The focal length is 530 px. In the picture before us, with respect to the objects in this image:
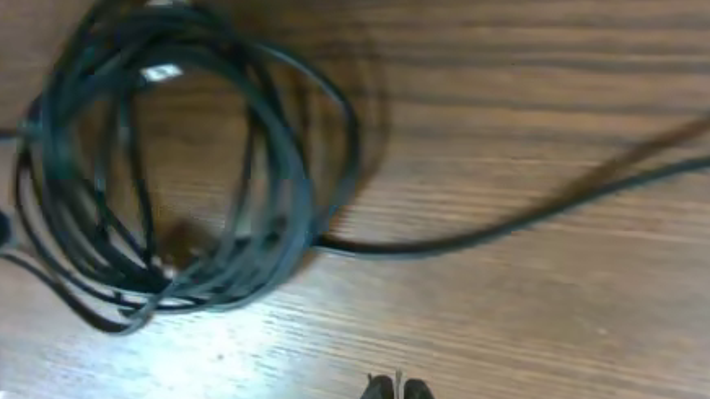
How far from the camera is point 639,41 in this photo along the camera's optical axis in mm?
130

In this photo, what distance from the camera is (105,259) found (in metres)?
0.228

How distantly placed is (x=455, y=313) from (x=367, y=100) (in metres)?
0.074

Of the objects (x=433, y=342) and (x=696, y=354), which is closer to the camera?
(x=696, y=354)

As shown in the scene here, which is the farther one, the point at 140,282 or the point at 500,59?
the point at 140,282

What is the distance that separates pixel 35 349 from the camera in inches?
11.05

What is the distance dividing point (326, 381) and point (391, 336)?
35 mm

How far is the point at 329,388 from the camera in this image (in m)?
0.195

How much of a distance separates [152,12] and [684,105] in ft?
0.555

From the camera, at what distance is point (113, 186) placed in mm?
233

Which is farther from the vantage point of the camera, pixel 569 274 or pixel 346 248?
pixel 346 248

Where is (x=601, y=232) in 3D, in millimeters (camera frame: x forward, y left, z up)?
(141, -69, -9)

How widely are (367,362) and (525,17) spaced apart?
0.405 feet

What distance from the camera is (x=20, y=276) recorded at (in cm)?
27.6

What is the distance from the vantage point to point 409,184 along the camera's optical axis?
0.549 ft

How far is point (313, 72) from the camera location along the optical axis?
0.573ft

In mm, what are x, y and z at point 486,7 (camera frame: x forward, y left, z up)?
(148, -37, 54)

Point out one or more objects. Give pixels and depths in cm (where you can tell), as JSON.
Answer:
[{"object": "single cord", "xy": [515, 223]}, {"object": "coil", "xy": [92, 220], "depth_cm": 22.7}]
